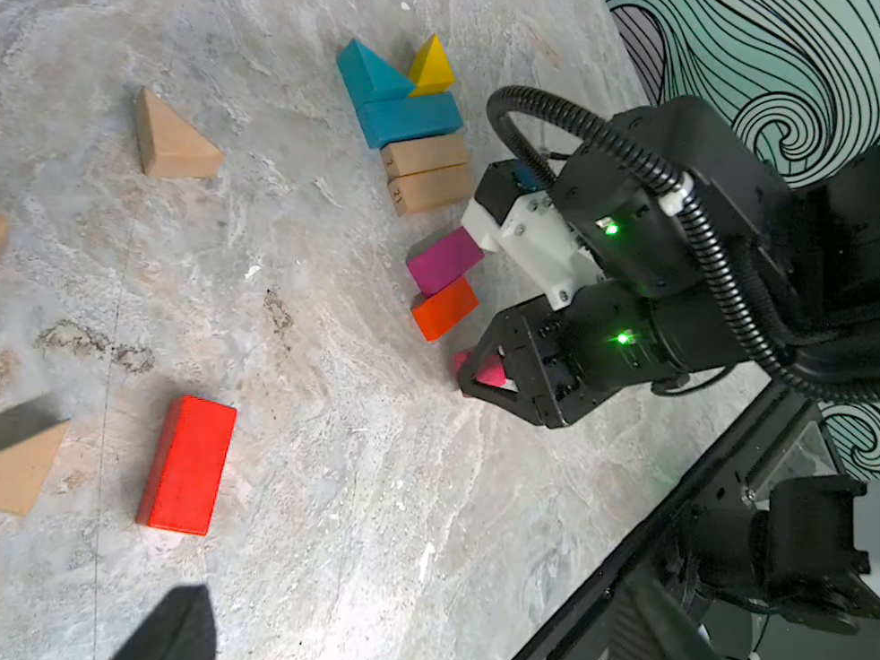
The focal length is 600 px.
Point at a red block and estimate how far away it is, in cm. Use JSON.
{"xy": [178, 503], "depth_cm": 28.7}
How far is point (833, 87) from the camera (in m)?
0.622
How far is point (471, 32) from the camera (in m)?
0.547
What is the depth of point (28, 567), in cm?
27.3
